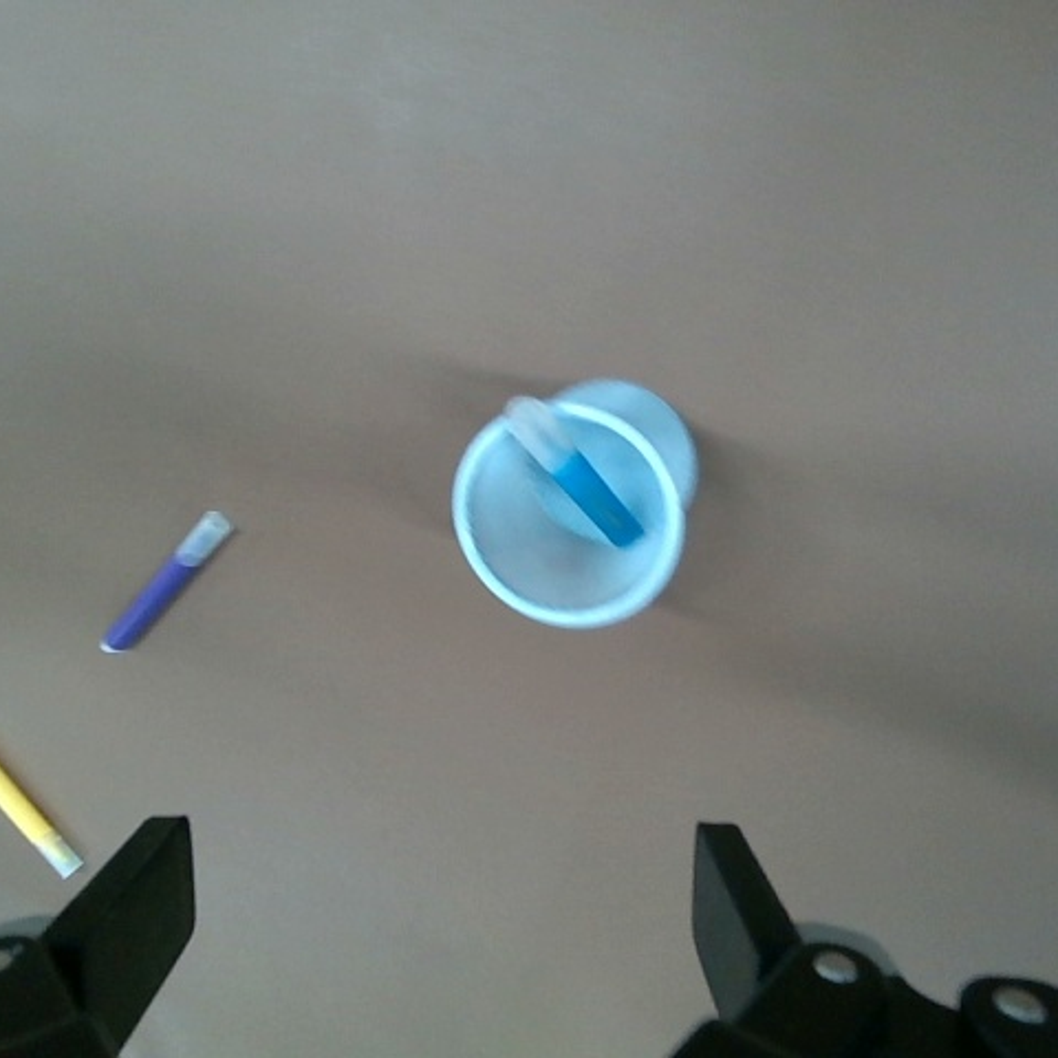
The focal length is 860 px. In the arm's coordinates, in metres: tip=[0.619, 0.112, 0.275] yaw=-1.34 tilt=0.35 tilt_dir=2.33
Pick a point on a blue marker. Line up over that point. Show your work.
Blue marker: at (585, 488)
Going straight down, the gripper lands at: (649, 502)
Offset right in the image ~ -0.018 m
Offset up in the image ~ 0.021 m
Image right, in the arm's axes = (cos(yaw), sin(yaw)) = (cos(-1.34), sin(-1.34)) = (0.229, -0.973)
Image up, in the arm's axes = (-sin(yaw), cos(yaw)) = (0.973, 0.229)
Move = offset right * image right + offset up * image up = -0.018 * (0.229, -0.973) + 0.021 * (0.973, 0.229) = (0.016, 0.022) m
Target = tip + move = (0.619, 0.112) + (0.016, 0.022) = (0.635, 0.134) m
Length of the move = sqrt(0.016**2 + 0.022**2) = 0.027 m
Lined up before moving (within 0.02 m)? 0.027 >= 0.02, so no
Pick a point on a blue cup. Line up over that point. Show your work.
Blue cup: at (569, 532)
Going straight down, the gripper lands at: (649, 502)
Offset right in the image ~ -0.039 m
Offset up in the image ~ -0.019 m
Image right, in the arm's axes = (cos(yaw), sin(yaw)) = (cos(-1.34), sin(-1.34)) = (0.229, -0.973)
Image up, in the arm's axes = (-sin(yaw), cos(yaw)) = (0.973, 0.229)
Move = offset right * image right + offset up * image up = -0.039 * (0.229, -0.973) + (-0.019) * (0.973, 0.229) = (-0.027, 0.034) m
Target = tip + move = (0.619, 0.112) + (-0.027, 0.034) = (0.592, 0.146) m
Length of the move = sqrt((-0.027)**2 + 0.034**2) = 0.043 m
Lined up before moving (within 0.02 m)? 0.043 >= 0.02, so no
